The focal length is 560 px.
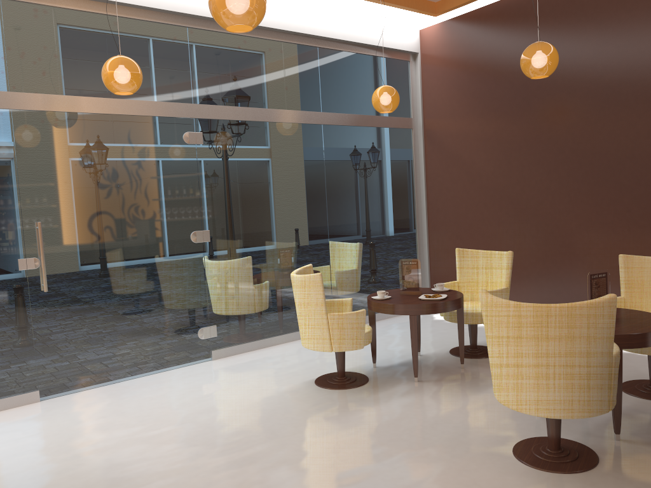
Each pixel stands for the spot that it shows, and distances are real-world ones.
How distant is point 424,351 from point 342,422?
1947 millimetres

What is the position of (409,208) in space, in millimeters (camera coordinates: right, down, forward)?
(1142, -487, 7646)

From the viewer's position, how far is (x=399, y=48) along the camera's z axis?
7.33 metres

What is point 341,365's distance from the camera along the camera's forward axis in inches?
194

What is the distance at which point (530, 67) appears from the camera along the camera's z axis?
14.9 ft

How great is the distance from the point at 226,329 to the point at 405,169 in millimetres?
3280

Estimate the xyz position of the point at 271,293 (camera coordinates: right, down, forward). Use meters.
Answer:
(-0.61, 0.55, 6.31)

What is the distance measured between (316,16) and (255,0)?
13.0 feet

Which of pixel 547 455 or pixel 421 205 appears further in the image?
pixel 421 205

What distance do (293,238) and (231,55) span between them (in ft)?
6.87

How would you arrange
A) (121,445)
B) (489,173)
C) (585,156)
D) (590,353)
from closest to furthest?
(590,353) → (121,445) → (585,156) → (489,173)

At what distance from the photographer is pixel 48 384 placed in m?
4.92

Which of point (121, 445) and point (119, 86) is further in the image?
point (119, 86)

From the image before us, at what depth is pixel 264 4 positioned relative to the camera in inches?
113

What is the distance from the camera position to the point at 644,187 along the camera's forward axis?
212 inches

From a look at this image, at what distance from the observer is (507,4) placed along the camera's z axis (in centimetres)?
648

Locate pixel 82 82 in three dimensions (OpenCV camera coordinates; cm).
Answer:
(-217, -144, 503)

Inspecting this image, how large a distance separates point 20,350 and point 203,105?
2847mm

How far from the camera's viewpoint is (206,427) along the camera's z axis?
13.4ft

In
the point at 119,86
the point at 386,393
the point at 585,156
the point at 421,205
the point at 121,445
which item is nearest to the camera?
the point at 121,445

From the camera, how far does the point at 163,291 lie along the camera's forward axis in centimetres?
554

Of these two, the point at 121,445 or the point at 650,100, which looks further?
the point at 650,100

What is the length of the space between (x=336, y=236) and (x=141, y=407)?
124 inches
